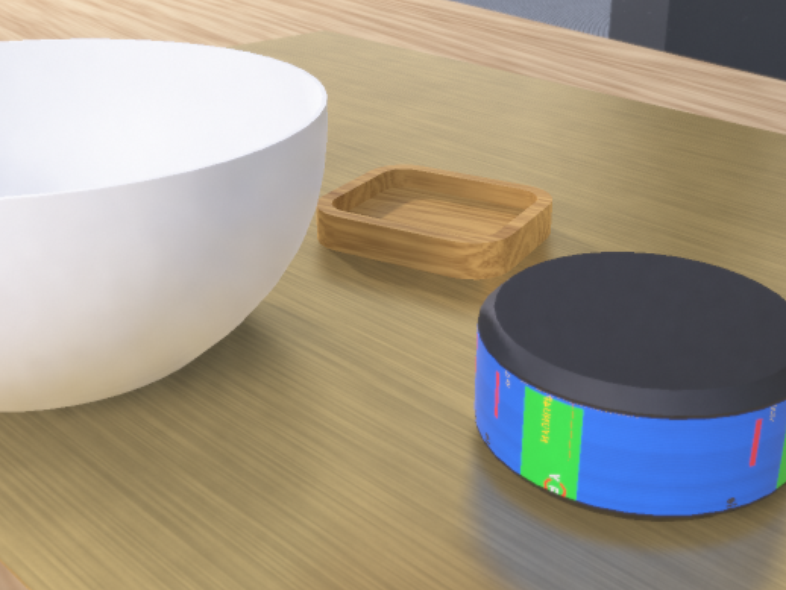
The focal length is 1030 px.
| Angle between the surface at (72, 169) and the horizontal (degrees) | 61 degrees |
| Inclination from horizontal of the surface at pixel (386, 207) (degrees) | 0 degrees |
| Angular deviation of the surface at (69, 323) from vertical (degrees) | 22 degrees |
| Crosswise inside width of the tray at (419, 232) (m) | 0.055 m |
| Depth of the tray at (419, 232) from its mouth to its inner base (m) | 0.008 m |
